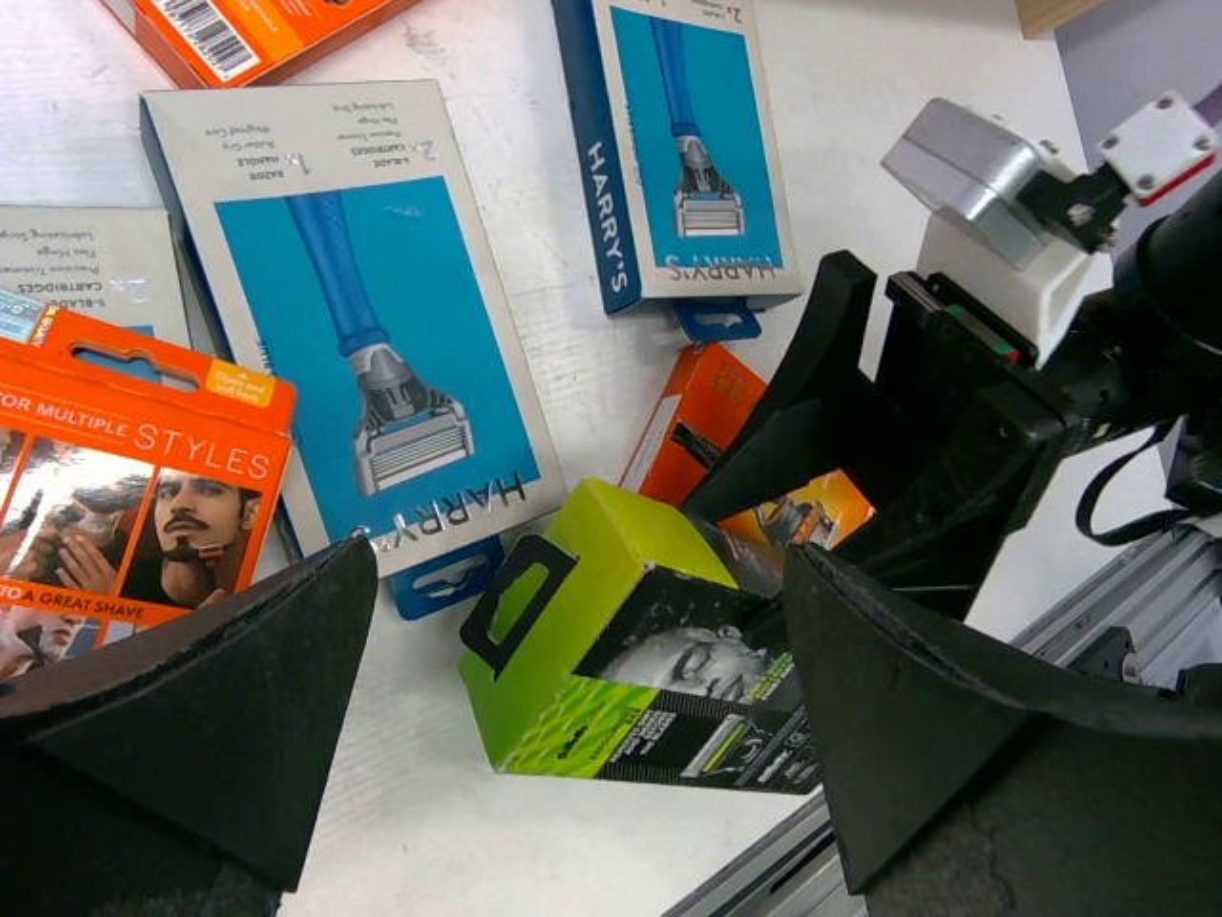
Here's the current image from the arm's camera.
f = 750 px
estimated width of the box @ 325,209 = 0.109m
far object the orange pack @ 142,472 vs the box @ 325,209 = the box
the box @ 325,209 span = 0.185m
